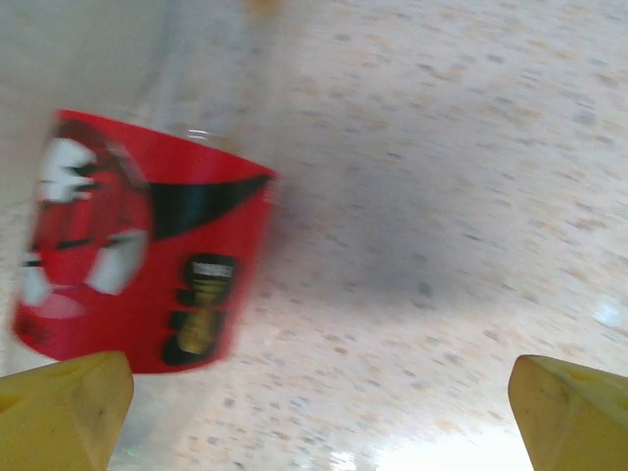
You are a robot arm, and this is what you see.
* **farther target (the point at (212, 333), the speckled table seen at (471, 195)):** The speckled table seen at (471, 195).
